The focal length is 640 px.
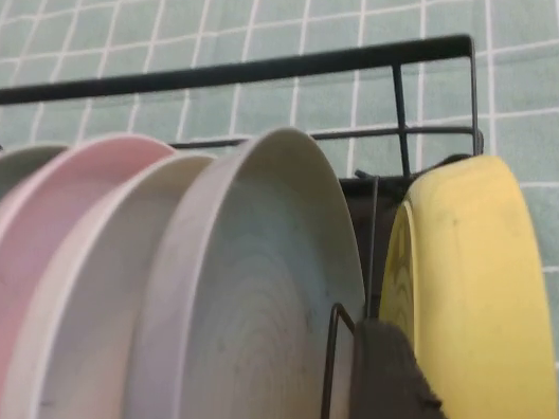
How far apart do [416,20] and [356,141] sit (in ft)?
0.294

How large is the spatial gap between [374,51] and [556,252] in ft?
0.470

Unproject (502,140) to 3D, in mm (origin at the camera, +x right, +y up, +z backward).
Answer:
(120, 37, -357)

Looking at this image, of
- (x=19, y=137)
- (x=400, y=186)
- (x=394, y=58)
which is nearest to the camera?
(x=394, y=58)

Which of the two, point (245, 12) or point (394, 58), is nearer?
point (394, 58)

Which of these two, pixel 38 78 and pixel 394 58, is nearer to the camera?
pixel 394 58

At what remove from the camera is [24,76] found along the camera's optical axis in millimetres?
523

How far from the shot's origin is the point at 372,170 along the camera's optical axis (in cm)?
37.7

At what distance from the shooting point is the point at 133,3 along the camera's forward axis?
0.518m

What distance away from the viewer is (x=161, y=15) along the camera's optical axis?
19.72 inches

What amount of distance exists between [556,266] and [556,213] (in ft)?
0.093

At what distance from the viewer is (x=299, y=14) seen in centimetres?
45.3

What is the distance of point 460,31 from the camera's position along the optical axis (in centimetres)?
39.9

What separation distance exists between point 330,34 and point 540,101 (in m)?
0.143

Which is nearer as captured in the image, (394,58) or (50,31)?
(394,58)

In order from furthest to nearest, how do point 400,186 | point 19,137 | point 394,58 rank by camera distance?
point 19,137
point 400,186
point 394,58

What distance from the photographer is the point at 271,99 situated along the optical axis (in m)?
0.426

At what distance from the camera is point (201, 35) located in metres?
0.476

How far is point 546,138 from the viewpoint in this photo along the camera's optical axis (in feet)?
1.146

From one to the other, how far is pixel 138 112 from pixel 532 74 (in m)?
0.260

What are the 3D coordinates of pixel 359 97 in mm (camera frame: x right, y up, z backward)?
(49, 69, -404)

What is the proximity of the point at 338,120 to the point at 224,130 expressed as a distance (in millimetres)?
77

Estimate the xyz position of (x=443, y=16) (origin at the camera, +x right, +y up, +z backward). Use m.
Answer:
(0.101, 0.119, -0.409)
